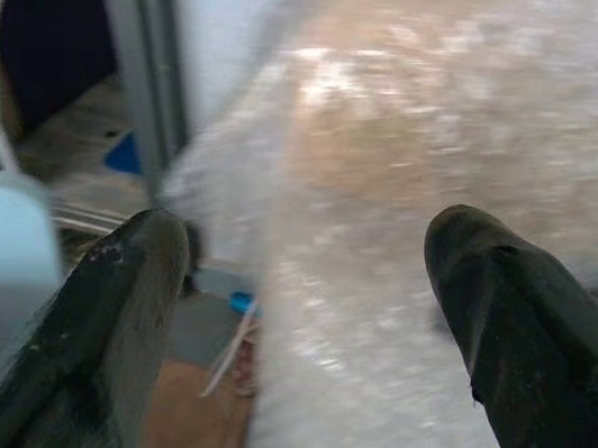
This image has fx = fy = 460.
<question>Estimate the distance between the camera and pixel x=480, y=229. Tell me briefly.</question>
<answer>88 millimetres, roughly.</answer>
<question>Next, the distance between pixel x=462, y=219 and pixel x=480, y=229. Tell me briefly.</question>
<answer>About 8 millimetres apart.</answer>
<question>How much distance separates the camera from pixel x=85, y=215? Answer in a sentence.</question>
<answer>I'd estimate 864 millimetres.</answer>
